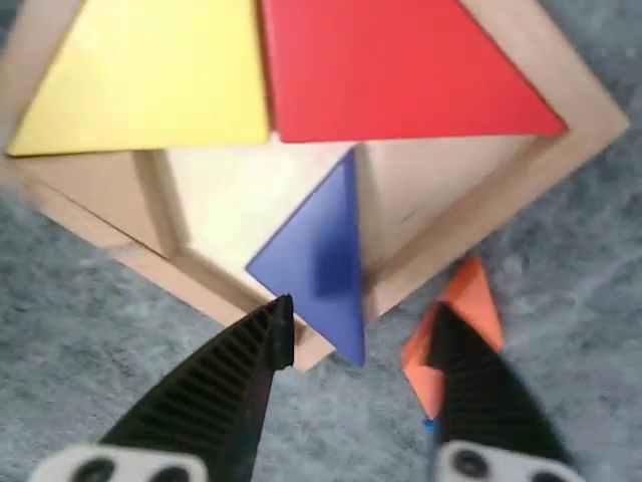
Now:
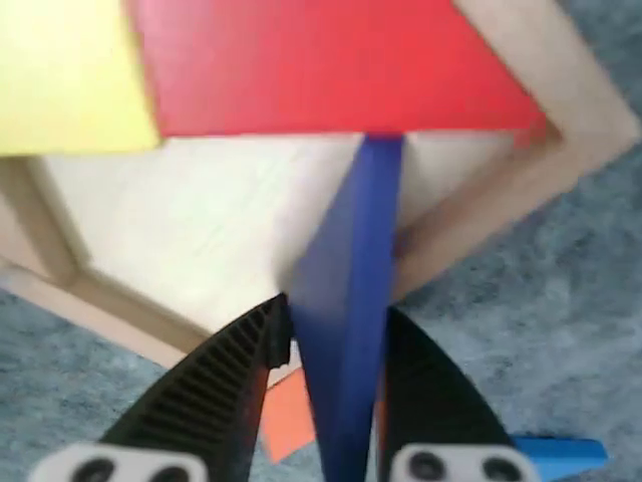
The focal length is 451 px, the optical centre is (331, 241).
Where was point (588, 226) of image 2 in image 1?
[536, 217]
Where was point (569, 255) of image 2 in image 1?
[520, 241]
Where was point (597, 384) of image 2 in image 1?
[538, 363]
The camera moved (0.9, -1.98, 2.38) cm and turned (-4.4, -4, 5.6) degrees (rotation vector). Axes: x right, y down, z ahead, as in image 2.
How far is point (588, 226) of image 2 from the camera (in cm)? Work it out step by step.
Match in image 1: (536, 217)
Lens distortion: small
Without the rotation = (536, 217) rotated by (4.4, 4, -5.6) degrees = (572, 158)
Disparity in y = 158 − 226 = -68 px
Pixels from centre = 158 − 241 = -83 px
Depth = (focal length × move down − pixels from centre × move ahead) ÷ disparity = (451 × (-1.98) − (-83) × 2.38) ÷ (-68) = (-892.98 − (-197.54)) ÷ (-68) = -695.44 ÷ (-68) = 10.2 cm
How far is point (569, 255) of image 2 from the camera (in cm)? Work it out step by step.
Match in image 1: (520, 241)
Lens distortion: small
Without the rotation = (520, 241) rotated by (4.4, 4, -5.6) degrees = (556, 185)
Disparity in y = 185 − 255 = -70 px
Pixels from centre = 185 − 241 = -56 px
Depth = (focal length × move down − pixels from centre × move ahead) ÷ disparity = (451 × (-1.98) − (-56) × 2.38) ÷ (-70) = (-892.98 − (-133.28)) ÷ (-70) = -759.7 ÷ (-70) = 10.9 cm
